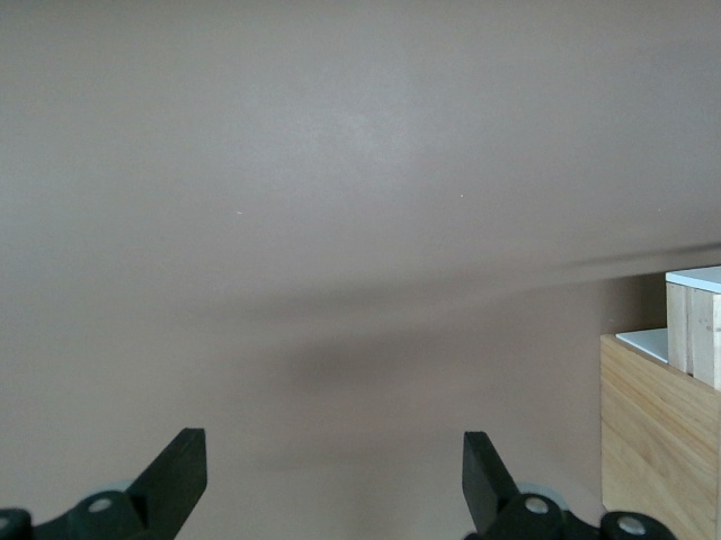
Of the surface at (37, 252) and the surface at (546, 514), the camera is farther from the surface at (37, 252).
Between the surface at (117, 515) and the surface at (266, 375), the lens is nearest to the surface at (117, 515).
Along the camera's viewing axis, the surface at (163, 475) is 4.7 in out.
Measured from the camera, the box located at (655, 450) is 19.2 in away.
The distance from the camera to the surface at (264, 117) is 20.6 in.
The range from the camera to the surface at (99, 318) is 22.0 in.
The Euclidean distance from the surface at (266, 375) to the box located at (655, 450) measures 18.5 in.
